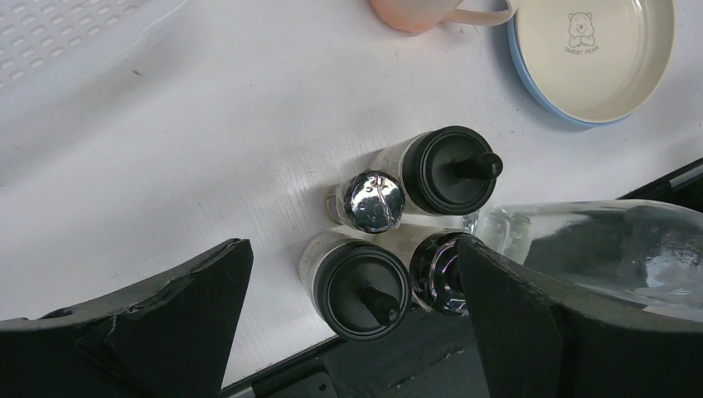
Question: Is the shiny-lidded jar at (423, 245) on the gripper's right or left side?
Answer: right

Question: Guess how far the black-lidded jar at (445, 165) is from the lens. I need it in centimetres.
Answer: 23.6

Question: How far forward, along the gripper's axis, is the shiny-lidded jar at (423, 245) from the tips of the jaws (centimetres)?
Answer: 5.7

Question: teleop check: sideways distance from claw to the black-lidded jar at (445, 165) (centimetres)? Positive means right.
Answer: 6.0

